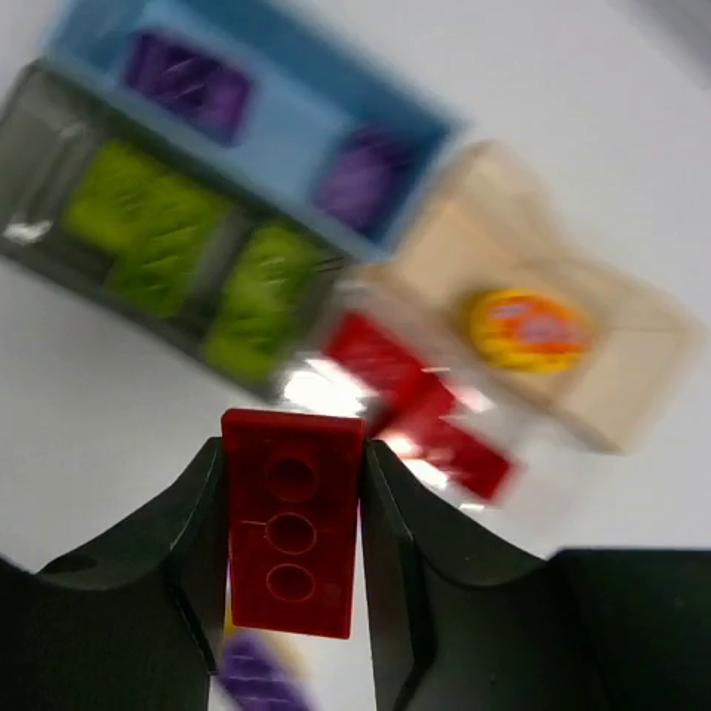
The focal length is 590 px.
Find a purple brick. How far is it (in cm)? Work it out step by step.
Pixel: (360, 181)
Endpoints: (335, 161), (391, 194)
Span in pixels = sqrt((391 - 335)^2 + (194 - 161)^2) = 65 px
Physical span: about 3.4 cm
Distance = focal length * physical span / span in pixels = 590 * 3.4 / 65 = 30.9 cm
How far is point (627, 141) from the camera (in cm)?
35.4
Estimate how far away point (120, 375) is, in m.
0.315
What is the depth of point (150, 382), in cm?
31.8
